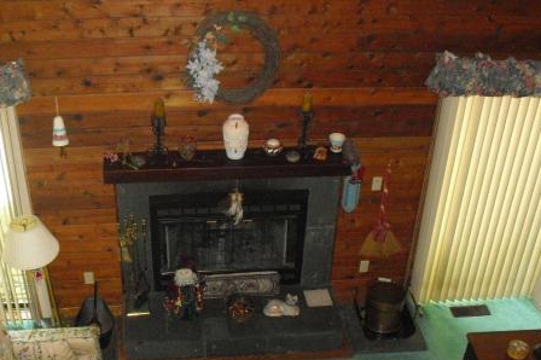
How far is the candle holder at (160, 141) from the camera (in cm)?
486.9
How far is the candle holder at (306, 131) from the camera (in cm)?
493.3
